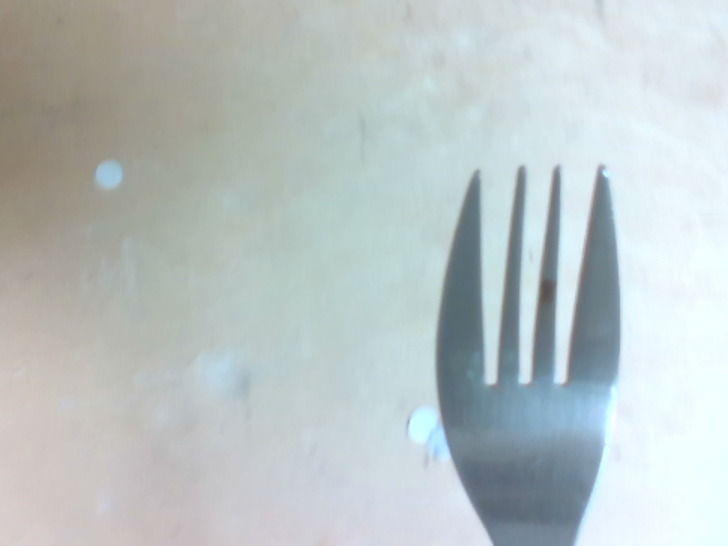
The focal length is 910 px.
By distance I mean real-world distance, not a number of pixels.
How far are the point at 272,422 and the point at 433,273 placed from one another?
0.204ft

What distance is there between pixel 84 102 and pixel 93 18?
0.02 meters

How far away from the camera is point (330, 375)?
25.9cm

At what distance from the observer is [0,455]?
0.26m

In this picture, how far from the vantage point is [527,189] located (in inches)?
10.23

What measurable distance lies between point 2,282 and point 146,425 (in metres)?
0.06

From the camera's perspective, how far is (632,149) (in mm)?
261

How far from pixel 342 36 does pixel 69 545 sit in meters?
0.16

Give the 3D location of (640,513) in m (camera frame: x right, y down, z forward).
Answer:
(0.077, 0.067, 0.261)

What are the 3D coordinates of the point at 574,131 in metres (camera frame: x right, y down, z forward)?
(0.059, -0.040, 0.260)

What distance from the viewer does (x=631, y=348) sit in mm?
261

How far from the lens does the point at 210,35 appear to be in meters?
0.26

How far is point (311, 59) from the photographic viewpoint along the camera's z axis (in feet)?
0.84

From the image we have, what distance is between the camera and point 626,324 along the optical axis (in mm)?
261

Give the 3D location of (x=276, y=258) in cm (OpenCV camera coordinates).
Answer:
(-2.5, -0.4, 25.8)

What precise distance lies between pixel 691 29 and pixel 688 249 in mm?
62

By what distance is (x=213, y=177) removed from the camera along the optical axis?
257 millimetres

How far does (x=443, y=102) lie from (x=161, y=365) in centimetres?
11.0
